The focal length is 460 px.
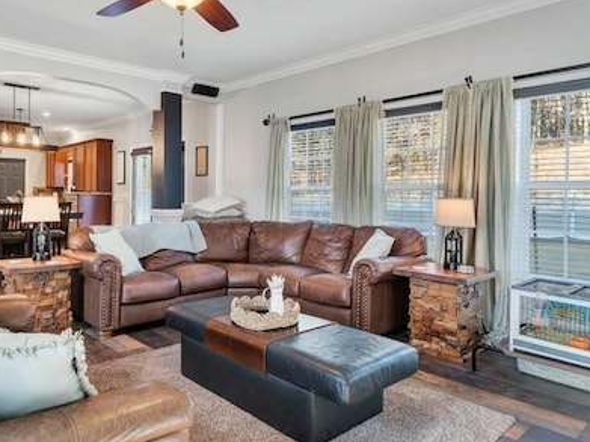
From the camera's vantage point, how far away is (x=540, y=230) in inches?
154

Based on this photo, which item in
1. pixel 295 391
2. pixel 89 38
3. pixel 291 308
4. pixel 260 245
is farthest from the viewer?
pixel 260 245

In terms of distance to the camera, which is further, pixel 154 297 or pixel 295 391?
pixel 154 297

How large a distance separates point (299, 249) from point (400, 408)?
2468mm

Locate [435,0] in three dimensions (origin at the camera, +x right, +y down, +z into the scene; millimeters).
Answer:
(1122, -1784, 3745)

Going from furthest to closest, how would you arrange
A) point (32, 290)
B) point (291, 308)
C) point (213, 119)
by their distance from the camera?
point (213, 119) > point (32, 290) > point (291, 308)

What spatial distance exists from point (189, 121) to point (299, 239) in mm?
3355

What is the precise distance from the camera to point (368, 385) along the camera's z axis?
217cm

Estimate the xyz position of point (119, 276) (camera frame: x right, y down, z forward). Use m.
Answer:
(-1.50, 0.47, 3.87)

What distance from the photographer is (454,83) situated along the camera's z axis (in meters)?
4.25

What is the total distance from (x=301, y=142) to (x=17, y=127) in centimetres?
507

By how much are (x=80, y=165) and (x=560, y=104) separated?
30.0ft

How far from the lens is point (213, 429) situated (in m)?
2.41

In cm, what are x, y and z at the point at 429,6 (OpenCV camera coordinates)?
(111, -179, 386)

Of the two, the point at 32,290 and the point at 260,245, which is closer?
the point at 32,290

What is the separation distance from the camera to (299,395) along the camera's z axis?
2.32 m

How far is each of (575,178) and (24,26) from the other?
491 cm

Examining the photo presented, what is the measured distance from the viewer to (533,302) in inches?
137

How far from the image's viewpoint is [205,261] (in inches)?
200

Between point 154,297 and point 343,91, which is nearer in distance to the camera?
point 154,297

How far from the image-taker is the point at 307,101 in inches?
217

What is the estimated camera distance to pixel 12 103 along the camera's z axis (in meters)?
7.44

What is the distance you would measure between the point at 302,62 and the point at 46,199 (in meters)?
3.20
